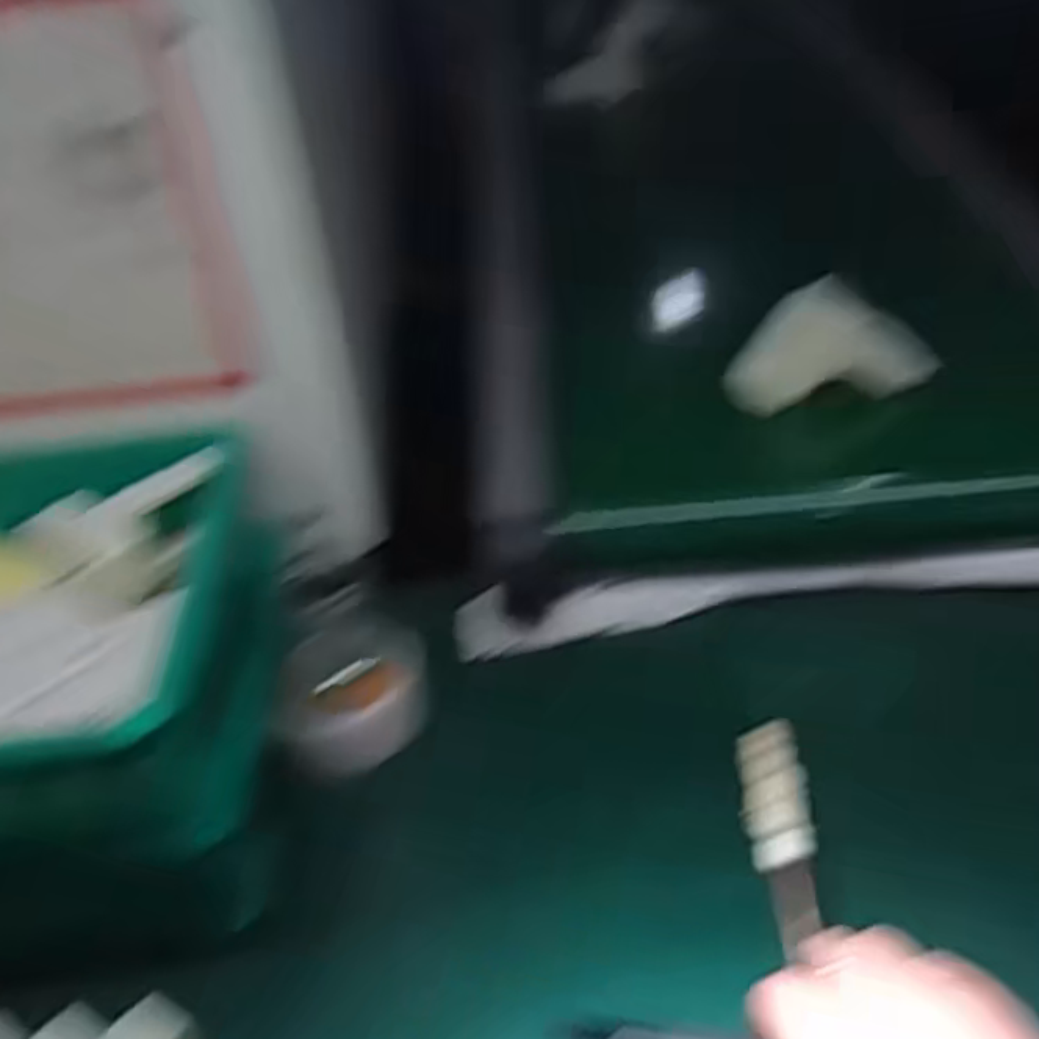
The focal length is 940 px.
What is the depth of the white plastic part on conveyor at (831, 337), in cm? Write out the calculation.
Endpoints: (723, 387), (936, 354)
Real size ≈ 14.9 cm
Size in the image = sqrt((936 - 723)^2 + (387 - 354)^2) = 216 px
Depth = focal length * real size / size in the image = 940 * 14.9 / 216 = 64.8 cm
